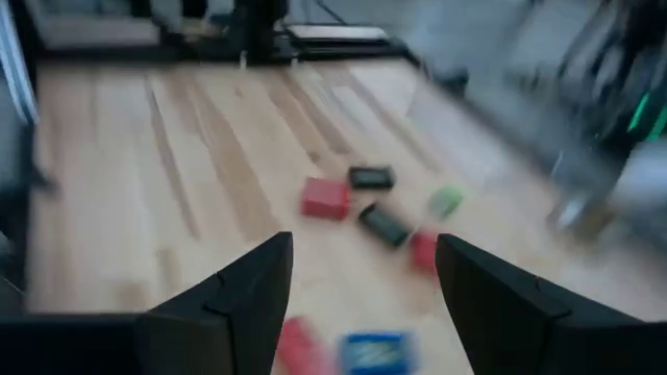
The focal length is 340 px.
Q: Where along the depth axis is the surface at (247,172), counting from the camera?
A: Around 451 millimetres
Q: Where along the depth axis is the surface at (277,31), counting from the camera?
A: Around 717 millimetres
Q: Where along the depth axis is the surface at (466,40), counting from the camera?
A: Around 3722 millimetres
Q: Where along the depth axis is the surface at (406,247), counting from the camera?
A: Around 420 millimetres
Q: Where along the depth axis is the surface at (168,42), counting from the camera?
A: Around 577 millimetres
